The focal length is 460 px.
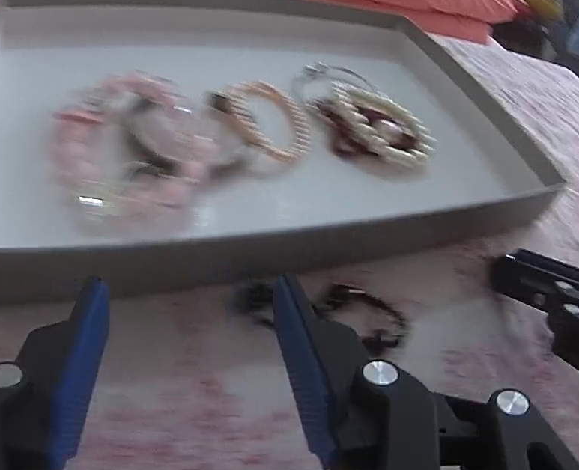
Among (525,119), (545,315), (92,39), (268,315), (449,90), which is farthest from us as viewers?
(525,119)

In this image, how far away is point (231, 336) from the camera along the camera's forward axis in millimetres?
167

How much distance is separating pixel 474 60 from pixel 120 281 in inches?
17.38

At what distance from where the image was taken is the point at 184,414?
0.14 metres

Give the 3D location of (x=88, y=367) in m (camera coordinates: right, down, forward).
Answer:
(-0.040, 0.028, 0.085)

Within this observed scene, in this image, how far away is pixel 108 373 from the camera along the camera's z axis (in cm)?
14.2

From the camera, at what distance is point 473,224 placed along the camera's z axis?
0.22 meters

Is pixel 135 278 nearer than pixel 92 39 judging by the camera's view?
Yes

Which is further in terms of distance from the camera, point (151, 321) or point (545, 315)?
point (545, 315)

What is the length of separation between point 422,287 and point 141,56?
0.21 meters

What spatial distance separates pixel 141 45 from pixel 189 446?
241mm

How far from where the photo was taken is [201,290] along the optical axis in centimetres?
17.5

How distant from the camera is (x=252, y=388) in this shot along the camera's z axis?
15.7 centimetres

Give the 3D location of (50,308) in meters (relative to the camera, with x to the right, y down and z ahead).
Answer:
(-0.083, 0.029, 0.147)

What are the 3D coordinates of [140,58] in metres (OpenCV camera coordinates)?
(-0.090, -0.109, 0.258)

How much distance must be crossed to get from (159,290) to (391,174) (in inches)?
5.99

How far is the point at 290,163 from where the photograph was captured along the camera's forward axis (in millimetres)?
238

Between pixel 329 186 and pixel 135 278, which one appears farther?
pixel 329 186

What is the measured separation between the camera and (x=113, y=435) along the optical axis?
130 mm

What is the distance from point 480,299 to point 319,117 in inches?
5.57

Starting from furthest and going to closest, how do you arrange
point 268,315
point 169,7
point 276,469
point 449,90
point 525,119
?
point 525,119, point 449,90, point 169,7, point 268,315, point 276,469

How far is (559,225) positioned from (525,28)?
2297 millimetres

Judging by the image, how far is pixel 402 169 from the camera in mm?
265
